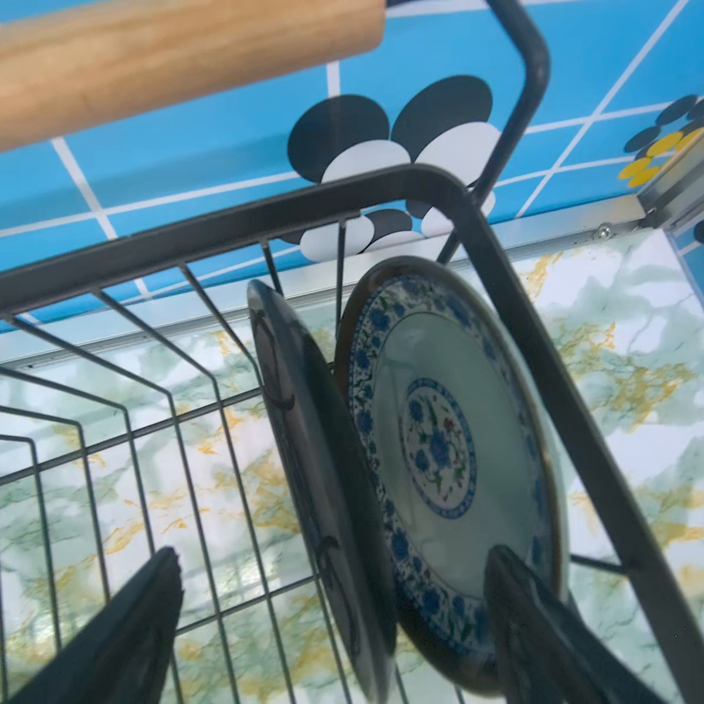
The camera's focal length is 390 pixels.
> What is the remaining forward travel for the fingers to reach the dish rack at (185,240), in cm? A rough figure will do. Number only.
5
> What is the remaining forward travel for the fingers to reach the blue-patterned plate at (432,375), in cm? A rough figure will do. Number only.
7
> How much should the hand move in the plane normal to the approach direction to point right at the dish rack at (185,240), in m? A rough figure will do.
left 0.04 / up 0.06
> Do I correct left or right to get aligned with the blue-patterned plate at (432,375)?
right
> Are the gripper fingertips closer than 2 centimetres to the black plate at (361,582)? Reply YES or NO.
YES
